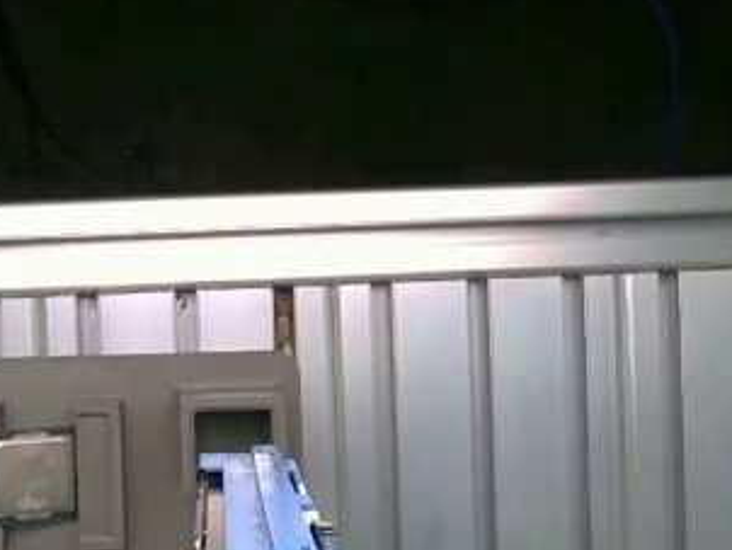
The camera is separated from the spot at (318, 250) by 39.5 centimetres.
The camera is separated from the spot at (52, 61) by 118.1 centimetres.
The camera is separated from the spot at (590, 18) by 130.3 centimetres.
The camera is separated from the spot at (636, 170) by 131.2 centimetres.
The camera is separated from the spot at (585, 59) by 130.2 centimetres.
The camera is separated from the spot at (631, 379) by 41.7 centimetres.
